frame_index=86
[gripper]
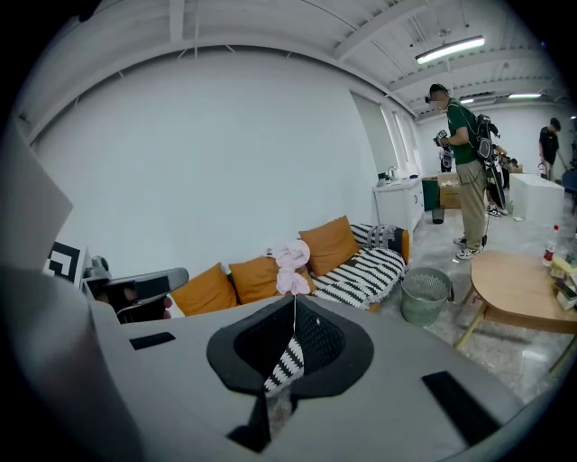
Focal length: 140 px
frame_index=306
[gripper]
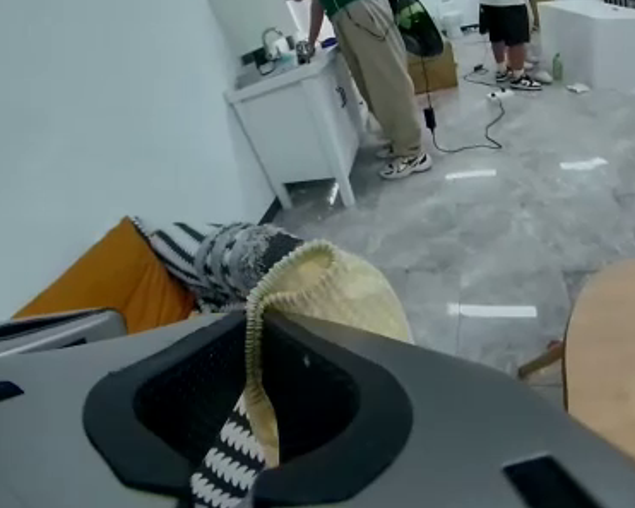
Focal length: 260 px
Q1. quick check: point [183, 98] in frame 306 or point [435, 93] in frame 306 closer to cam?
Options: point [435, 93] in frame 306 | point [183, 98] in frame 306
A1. point [183, 98] in frame 306

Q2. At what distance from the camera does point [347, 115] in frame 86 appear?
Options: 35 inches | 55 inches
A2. 55 inches

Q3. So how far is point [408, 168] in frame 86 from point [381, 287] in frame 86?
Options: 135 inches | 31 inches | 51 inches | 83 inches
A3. 135 inches

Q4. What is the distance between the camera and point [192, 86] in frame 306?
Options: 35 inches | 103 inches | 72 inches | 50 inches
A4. 35 inches

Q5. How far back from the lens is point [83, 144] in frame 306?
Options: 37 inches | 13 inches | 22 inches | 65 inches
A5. 22 inches

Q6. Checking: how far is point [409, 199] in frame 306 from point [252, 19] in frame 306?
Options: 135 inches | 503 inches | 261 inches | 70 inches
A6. 70 inches

